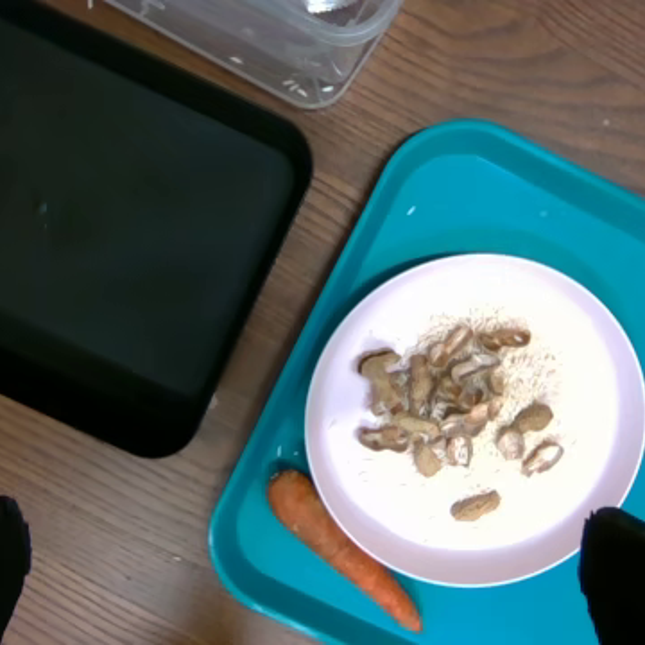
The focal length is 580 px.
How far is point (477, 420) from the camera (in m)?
0.29
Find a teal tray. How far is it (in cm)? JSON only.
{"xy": [477, 194], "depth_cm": 32.0}
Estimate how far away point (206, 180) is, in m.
0.32
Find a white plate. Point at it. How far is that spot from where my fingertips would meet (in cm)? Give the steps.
Where the fingertips would meet: pixel (300, 530), depth ~ 9.5 cm
White plate: pixel (486, 554), depth ~ 33.5 cm
Ahead = object depth - fingertip depth = 33.5 - 9.5 = 24.0 cm
Right of the fingertips ~ 10.5 cm
Down from the fingertips ~ 9.9 cm
Straight-line distance = sqrt(ahead**2 + right**2 + down**2) = sqrt(24.0**2 + 10.5**2 + 9.9**2) = 28.0 cm
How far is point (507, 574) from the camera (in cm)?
32.7
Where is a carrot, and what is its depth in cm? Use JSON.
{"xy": [294, 500], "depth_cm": 31.3}
